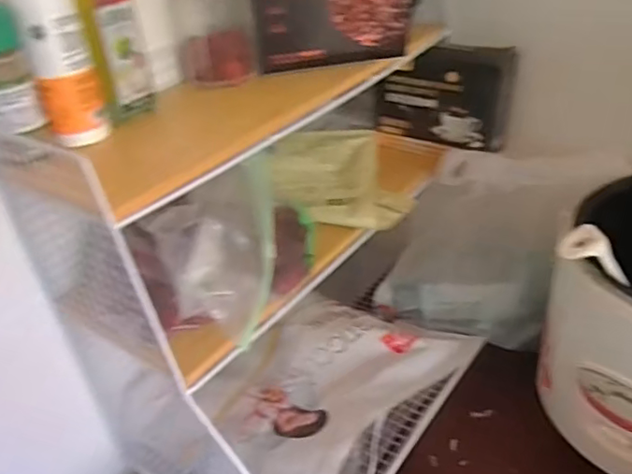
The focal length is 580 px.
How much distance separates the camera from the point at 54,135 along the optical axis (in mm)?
450

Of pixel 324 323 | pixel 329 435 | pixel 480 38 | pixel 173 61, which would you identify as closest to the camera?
pixel 329 435

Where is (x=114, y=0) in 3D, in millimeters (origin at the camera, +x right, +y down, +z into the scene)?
(-156, -182, 458)

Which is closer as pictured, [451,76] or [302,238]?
[302,238]

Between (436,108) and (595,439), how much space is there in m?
0.384

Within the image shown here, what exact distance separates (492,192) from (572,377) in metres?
0.223

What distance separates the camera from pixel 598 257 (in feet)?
1.575

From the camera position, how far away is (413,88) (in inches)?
26.50

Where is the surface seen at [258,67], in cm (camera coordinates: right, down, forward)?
(-5.7, -16.6, 58.6)

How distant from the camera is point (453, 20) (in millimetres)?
687

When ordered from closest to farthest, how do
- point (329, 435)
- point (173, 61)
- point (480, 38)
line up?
1. point (329, 435)
2. point (173, 61)
3. point (480, 38)

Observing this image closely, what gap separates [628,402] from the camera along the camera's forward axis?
1.607ft

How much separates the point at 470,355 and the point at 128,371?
37.7 centimetres

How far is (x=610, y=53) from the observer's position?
63.2 cm

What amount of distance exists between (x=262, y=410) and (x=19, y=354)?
0.771ft

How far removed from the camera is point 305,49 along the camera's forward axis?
0.593 metres

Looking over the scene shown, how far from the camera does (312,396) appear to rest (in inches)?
21.38

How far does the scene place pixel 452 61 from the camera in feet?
2.170

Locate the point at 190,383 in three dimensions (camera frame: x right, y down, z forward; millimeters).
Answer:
(-98, 115, 446)

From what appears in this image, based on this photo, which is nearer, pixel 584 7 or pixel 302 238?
pixel 302 238

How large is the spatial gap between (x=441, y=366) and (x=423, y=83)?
31.6 centimetres

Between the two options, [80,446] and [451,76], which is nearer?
[80,446]

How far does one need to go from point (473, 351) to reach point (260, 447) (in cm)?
28.6
